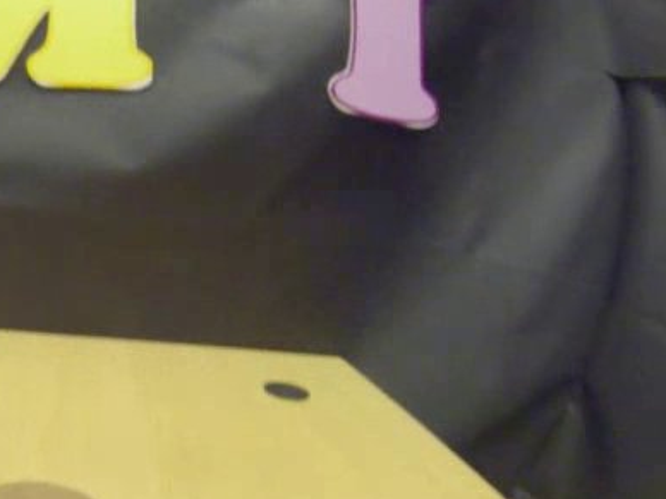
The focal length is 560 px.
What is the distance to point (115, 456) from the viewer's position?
36.9cm

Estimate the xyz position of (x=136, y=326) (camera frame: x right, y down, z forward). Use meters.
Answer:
(-0.253, 0.112, 0.670)

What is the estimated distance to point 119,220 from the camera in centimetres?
64.4

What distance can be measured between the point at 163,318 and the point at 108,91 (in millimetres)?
339

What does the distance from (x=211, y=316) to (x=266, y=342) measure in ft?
0.278

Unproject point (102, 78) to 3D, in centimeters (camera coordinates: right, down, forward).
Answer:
(-25.8, -25.7, 62.9)

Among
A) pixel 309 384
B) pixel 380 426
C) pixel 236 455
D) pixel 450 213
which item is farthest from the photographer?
pixel 450 213

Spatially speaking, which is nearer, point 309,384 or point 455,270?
point 309,384

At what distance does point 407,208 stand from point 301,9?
1.040ft

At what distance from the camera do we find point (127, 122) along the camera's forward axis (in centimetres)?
63.9

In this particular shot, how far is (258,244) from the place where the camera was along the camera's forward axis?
0.701 meters

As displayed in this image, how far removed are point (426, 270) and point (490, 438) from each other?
0.304m

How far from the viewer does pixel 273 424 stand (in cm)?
50.3

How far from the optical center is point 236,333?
71.1 centimetres

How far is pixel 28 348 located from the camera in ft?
1.821

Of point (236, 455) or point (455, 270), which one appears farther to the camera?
point (455, 270)

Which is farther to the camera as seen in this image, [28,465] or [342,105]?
[342,105]

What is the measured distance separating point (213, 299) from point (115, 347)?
0.475 feet

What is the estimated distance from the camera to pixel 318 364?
0.727 meters

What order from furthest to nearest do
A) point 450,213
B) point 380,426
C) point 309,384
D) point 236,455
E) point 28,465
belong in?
point 450,213 → point 309,384 → point 380,426 → point 236,455 → point 28,465

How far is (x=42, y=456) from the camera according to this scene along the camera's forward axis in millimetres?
337

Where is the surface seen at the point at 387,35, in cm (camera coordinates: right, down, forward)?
(10.5, -31.6, 68.2)

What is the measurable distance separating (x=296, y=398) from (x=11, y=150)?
18.93 inches
